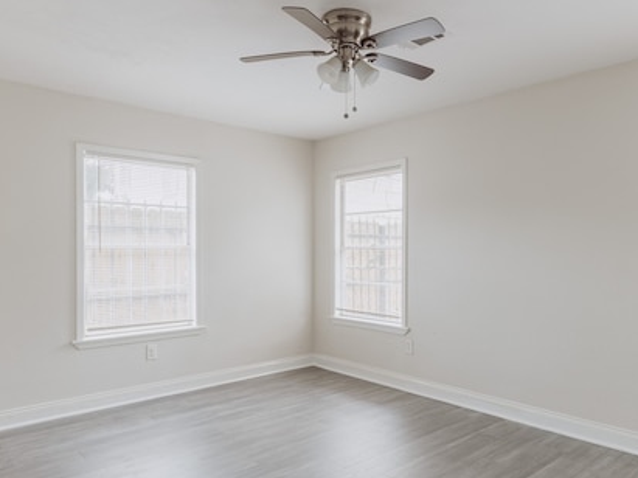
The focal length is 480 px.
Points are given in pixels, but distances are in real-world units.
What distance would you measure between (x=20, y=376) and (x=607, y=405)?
13.9 ft

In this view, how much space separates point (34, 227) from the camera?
393cm

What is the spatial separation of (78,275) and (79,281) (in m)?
0.05

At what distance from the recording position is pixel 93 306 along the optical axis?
422cm

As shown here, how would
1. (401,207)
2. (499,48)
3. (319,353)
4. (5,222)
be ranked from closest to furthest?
1. (499,48)
2. (5,222)
3. (401,207)
4. (319,353)

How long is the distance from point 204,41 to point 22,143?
1.85 m

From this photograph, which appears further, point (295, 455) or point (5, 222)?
point (5, 222)

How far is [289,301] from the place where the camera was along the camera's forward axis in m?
5.36

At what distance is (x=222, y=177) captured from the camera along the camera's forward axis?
16.1 feet

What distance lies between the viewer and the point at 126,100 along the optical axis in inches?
167

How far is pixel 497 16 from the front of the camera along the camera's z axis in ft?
8.16

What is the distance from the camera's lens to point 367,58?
2.55 meters

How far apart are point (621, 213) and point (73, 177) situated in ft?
13.4

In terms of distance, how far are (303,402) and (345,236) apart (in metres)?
1.92

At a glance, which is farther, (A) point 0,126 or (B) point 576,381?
(A) point 0,126

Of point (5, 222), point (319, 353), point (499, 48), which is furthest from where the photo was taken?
point (319, 353)

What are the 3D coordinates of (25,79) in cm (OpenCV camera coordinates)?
(-211, -115, 381)

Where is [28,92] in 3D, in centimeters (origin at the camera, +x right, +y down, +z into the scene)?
(-215, -109, 392)

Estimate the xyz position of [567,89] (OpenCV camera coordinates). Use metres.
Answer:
(1.78, -1.07, 3.29)

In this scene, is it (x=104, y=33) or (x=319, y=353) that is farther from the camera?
(x=319, y=353)

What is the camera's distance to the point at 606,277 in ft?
10.0

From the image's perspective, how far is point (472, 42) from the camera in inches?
111

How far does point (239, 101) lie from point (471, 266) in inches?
93.5
